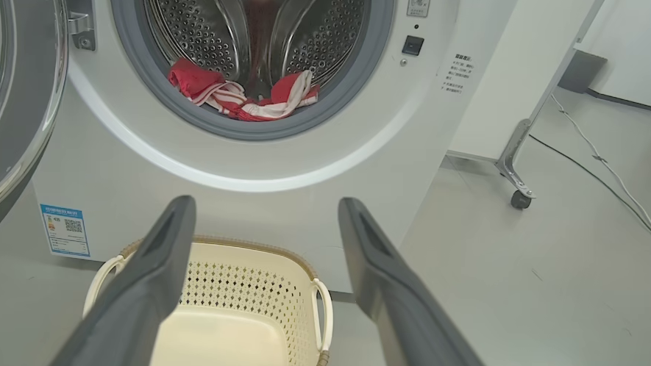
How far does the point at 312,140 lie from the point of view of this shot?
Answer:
0.493 meters
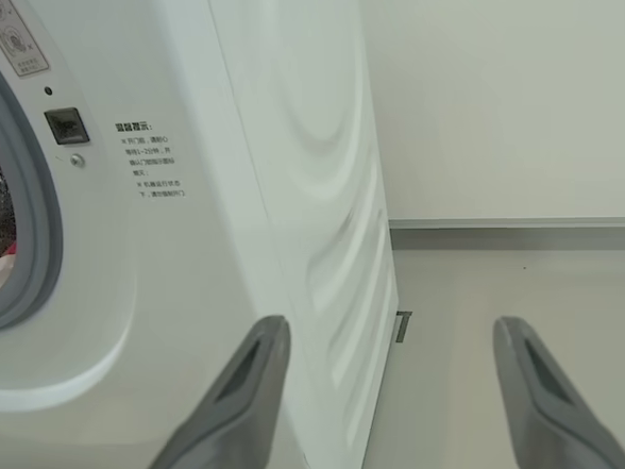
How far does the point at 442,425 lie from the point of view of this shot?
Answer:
0.644 meters
